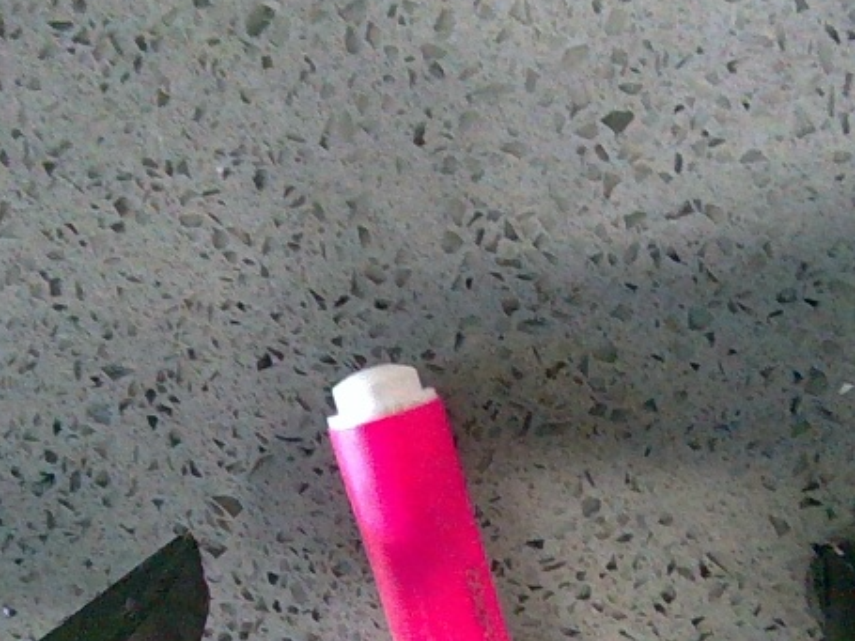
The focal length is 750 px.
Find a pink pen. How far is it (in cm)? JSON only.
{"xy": [391, 437], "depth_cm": 9.1}
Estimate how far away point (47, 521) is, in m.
0.11
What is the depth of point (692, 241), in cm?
9.6
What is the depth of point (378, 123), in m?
0.10
